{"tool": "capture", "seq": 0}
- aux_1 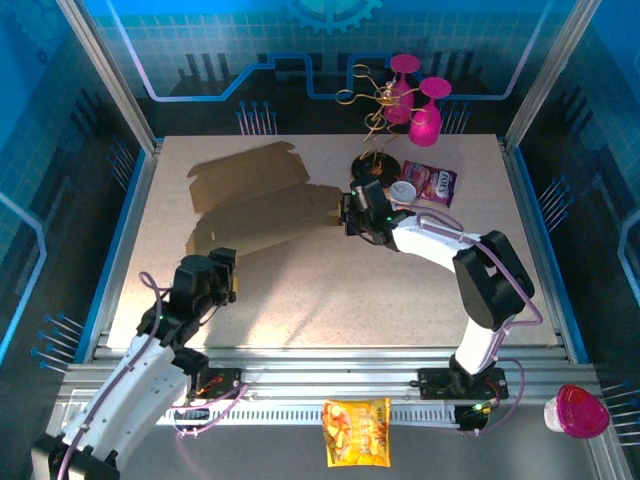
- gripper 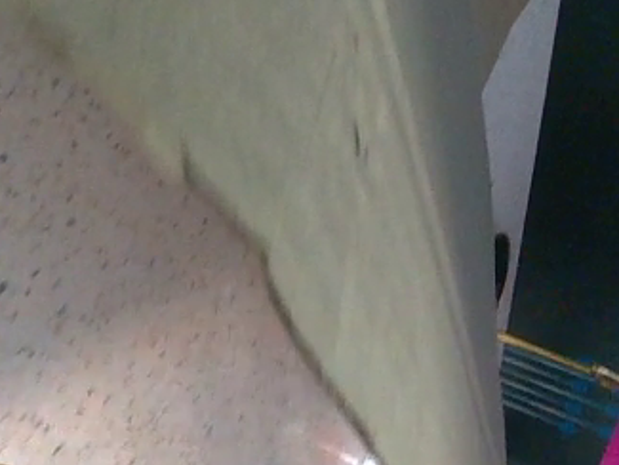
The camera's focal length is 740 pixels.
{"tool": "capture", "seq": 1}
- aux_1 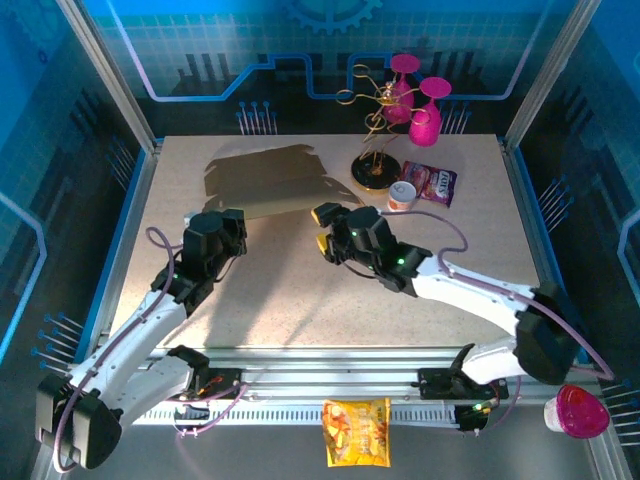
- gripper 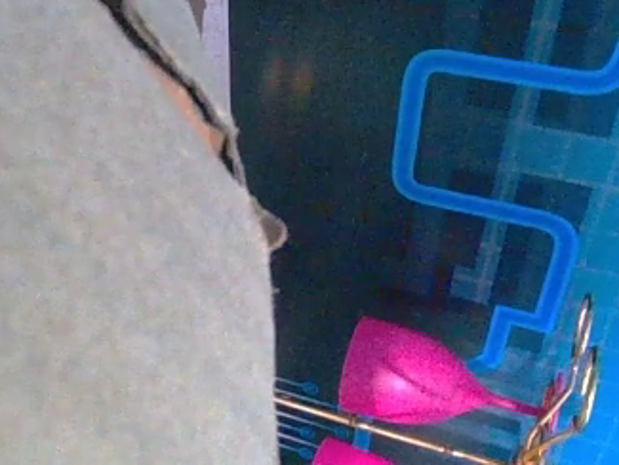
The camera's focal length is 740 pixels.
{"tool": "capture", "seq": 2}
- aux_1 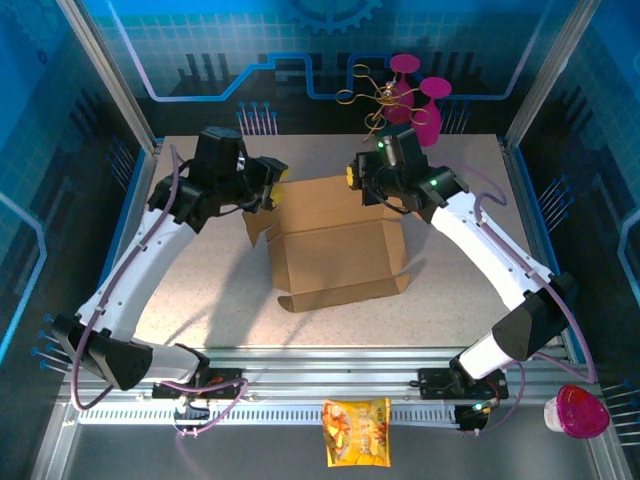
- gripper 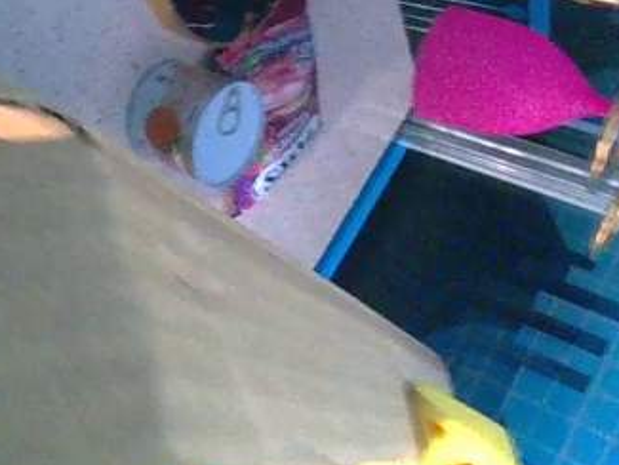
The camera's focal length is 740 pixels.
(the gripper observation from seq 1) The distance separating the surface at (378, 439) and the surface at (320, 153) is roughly 0.345 metres.
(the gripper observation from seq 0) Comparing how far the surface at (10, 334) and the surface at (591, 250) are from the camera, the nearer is the surface at (10, 334).
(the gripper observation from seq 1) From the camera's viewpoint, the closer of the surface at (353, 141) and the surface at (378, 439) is the surface at (353, 141).
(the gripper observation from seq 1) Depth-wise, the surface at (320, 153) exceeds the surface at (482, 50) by 0.091 metres.
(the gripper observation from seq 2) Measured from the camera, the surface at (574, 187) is 0.853 metres away.
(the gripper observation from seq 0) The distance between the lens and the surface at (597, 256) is 0.718 metres.
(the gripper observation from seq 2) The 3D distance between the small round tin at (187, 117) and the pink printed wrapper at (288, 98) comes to 0.148 metres.
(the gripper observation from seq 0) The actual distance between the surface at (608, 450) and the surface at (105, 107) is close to 0.543 metres.
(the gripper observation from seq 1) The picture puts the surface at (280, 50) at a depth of 0.579 metres.
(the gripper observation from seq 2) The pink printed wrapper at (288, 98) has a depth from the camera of 0.605 metres.
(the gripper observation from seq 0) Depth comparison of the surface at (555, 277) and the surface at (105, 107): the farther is the surface at (555, 277).
